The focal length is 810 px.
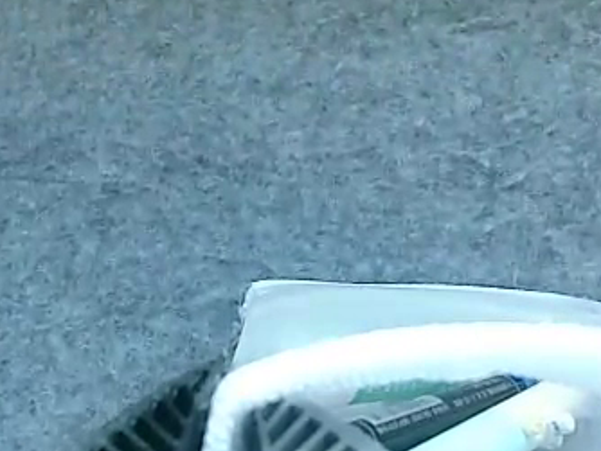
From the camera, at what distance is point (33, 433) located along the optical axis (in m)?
0.294

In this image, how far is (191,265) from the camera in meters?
0.309

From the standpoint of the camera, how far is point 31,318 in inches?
12.08

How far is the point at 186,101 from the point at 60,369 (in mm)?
116

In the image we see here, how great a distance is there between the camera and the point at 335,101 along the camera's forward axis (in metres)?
0.323

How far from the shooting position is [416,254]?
30.4 cm

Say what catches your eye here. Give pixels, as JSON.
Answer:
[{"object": "white pen-like stick", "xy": [486, 444]}]

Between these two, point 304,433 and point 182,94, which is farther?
point 182,94

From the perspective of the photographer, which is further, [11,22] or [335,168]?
[11,22]

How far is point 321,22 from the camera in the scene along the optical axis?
33.2 cm

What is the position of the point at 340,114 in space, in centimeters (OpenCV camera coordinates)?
(1.6, -4.3, 32.1)

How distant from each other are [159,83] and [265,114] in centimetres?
4.6

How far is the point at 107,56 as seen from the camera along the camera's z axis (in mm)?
334

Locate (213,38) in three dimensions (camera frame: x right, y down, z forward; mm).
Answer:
(-36, -76, 333)

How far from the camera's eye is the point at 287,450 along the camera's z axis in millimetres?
109

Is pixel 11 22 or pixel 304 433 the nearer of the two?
pixel 304 433

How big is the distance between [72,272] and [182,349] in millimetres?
54

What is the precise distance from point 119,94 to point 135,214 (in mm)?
52
